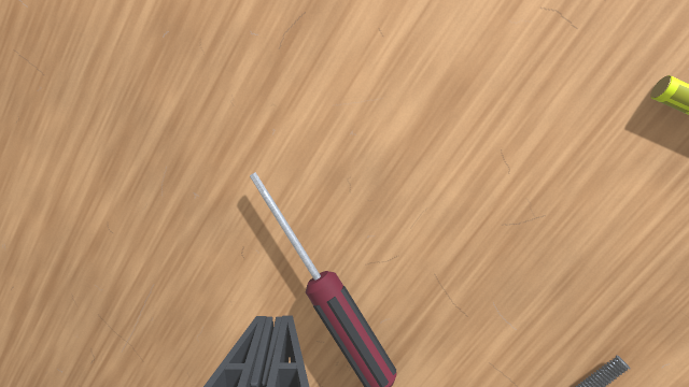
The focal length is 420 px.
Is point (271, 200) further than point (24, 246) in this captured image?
No

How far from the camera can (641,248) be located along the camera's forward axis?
7.68 inches

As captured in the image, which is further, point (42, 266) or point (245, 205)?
point (42, 266)

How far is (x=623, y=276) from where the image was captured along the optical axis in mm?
199

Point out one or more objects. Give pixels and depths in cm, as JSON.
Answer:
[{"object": "screwdriver", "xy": [339, 313], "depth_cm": 20.2}]

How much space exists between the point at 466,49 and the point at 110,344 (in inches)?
10.00

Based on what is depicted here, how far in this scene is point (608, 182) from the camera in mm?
190

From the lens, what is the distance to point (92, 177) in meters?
0.224

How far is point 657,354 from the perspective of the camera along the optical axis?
0.674 ft

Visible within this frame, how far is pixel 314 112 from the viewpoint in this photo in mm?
201

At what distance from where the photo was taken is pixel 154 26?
0.661ft

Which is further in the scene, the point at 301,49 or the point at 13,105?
the point at 13,105

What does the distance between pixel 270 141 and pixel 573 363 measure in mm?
189

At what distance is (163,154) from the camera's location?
216 mm

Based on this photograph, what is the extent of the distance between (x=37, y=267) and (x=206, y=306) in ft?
0.339

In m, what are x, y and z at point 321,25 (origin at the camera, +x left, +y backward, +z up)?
(0.011, -0.191, 0.077)

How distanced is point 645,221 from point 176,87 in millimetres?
231

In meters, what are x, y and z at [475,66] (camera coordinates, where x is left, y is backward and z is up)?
(-0.058, -0.187, 0.057)
